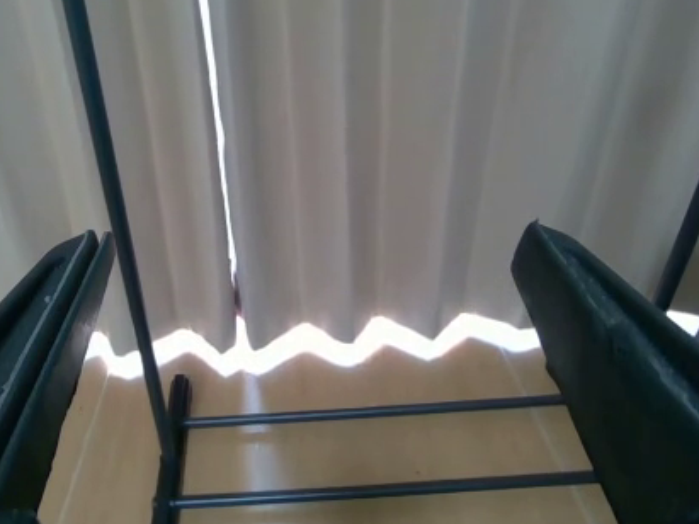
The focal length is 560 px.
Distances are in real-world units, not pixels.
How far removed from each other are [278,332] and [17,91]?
0.646 m

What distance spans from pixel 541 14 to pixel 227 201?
0.562 metres

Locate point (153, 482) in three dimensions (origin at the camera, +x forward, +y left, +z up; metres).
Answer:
(0.908, 0.330, -0.372)

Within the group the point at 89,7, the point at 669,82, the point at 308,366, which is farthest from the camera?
the point at 308,366

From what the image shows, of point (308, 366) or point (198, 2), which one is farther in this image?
point (308, 366)

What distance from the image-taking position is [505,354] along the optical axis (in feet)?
3.873

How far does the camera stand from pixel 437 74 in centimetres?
88.2

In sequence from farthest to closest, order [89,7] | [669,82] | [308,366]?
[308,366]
[669,82]
[89,7]

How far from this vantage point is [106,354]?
3.690ft

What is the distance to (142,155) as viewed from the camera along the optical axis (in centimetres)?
91.9

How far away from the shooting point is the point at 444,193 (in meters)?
0.997

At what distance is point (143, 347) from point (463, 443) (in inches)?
22.53

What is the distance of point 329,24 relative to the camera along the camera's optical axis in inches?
32.27

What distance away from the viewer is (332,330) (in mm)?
1157

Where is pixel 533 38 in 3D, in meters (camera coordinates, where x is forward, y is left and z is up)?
(0.884, -0.268, 0.334)

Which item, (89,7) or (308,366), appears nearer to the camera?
(89,7)

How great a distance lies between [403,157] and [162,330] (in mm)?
600

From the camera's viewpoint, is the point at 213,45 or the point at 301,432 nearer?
the point at 213,45

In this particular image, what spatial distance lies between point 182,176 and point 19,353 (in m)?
0.849

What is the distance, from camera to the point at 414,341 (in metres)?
1.181

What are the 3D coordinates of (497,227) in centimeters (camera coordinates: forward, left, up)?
(106.3, -26.1, 6.5)

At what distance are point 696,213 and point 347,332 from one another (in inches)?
24.22

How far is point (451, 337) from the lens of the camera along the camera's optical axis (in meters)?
1.195
